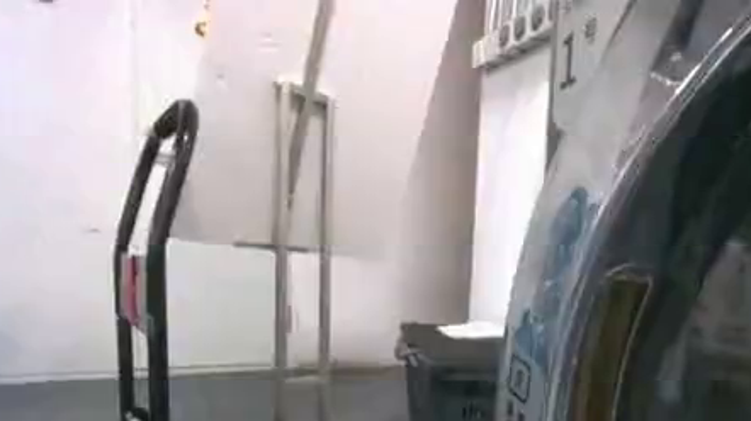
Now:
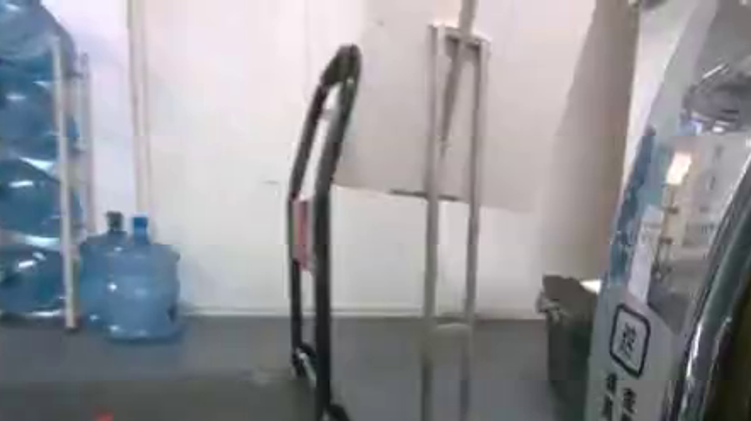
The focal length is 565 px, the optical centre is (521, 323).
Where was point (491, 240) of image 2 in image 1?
[347, 289]
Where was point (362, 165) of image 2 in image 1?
[202, 218]
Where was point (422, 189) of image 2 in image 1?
[269, 241]
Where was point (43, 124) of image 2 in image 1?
out of view
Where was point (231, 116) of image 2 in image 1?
[39, 158]
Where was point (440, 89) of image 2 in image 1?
[285, 143]
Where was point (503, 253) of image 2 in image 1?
[360, 302]
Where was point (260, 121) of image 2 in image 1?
[77, 165]
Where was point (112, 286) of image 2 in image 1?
out of view
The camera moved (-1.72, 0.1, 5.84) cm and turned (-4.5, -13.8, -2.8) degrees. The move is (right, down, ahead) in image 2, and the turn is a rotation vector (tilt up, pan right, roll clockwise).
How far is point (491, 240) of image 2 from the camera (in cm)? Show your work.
Match in image 1: (347, 289)
Lens distortion: small
Without the rotation = (347, 289) rotated by (4.5, 13.8, 2.8) degrees = (490, 241)
Disparity in x = 490 − 491 = -1 px, too small to triangulate
Depth by eye ≈ 299.1 cm
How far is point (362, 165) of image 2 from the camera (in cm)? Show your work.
Match in image 1: (202, 218)
Lens distortion: small
Without the rotation = (202, 218) rotated by (4.5, 13.8, 2.8) degrees = (365, 172)
Disparity in y = 172 − 165 = 7 px, too small to triangulate
Depth by eye ≈ 126.6 cm
